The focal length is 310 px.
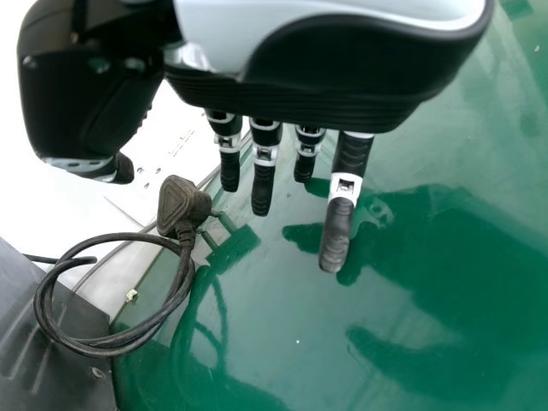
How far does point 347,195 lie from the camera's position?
0.401 feet

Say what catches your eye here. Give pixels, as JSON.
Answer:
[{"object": "coiled cable", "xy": [106, 347]}, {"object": "black plug", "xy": [181, 205]}]
